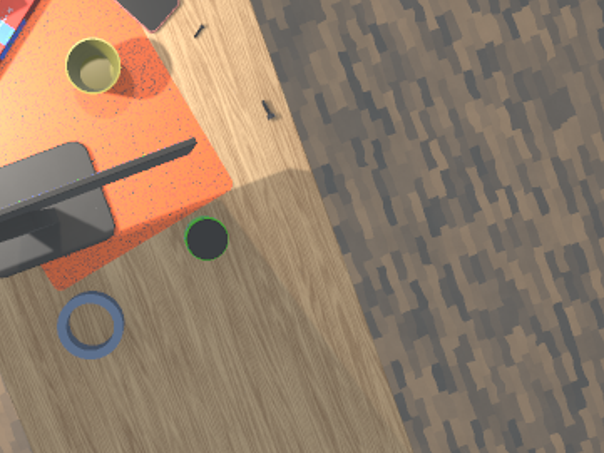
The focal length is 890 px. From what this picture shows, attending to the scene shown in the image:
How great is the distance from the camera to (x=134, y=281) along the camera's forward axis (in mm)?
1433

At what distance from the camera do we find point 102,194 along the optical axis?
55.50 inches

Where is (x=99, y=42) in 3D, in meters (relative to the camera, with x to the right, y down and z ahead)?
(-0.307, -0.281, 1.343)

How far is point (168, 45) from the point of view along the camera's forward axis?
142.6cm

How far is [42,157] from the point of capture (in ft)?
4.569

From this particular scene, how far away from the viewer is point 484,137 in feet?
7.779

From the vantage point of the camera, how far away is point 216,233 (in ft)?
4.421

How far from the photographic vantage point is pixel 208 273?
1451 millimetres

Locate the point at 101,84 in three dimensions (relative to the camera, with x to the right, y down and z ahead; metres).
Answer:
(-0.320, -0.228, 1.408)

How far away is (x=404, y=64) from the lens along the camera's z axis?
233.1 cm

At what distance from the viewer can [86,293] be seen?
54.83 inches
